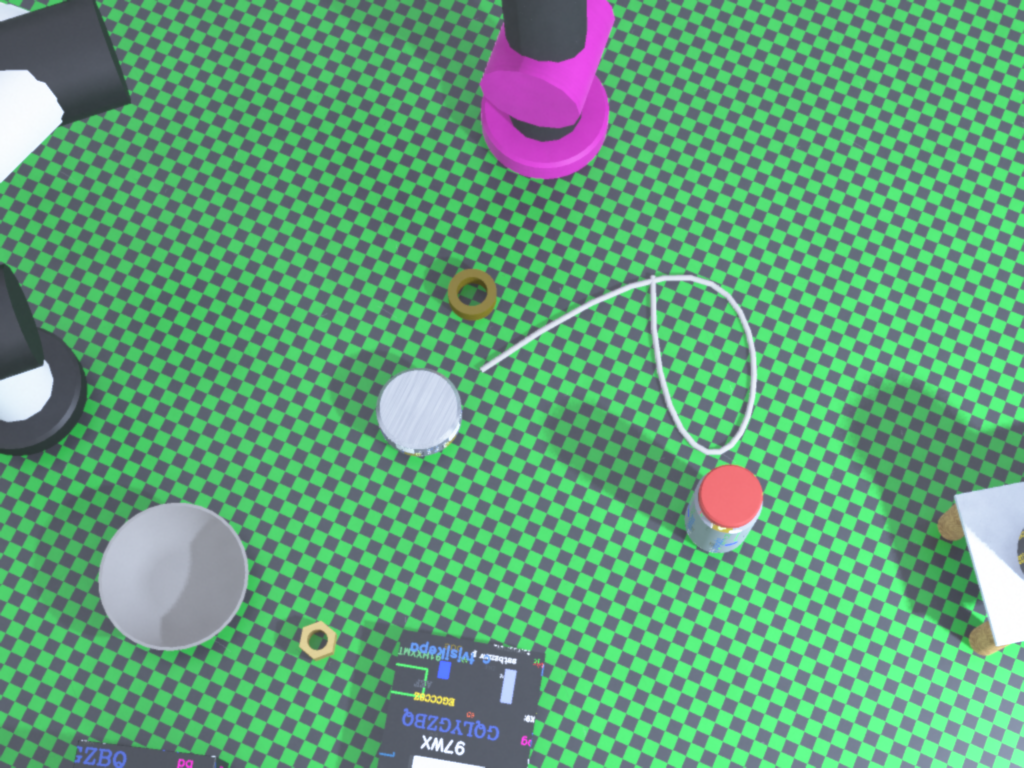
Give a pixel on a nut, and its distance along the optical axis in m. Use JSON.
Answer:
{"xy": [313, 630], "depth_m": 1.628}

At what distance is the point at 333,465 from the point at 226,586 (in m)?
0.160

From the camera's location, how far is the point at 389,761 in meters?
1.581

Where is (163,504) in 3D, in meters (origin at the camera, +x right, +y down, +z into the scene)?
(-0.340, 0.118, 1.643)

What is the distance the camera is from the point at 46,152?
179.8 centimetres

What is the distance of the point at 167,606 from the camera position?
1.647 m

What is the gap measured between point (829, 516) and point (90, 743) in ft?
2.434

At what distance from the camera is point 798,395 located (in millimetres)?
1717

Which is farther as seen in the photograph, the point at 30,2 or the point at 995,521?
the point at 30,2

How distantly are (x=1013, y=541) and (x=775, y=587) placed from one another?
231 millimetres

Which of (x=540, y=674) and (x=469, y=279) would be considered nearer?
(x=540, y=674)

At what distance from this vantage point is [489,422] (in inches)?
67.25

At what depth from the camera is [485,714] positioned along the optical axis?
159.4cm

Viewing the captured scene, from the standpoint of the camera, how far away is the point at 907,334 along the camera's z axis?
5.700 ft

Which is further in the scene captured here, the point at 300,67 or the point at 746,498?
the point at 300,67

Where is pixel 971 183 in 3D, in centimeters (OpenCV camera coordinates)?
(48.8, -21.3, 178.8)

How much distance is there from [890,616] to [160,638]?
70.9 cm

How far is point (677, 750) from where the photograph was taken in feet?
5.284
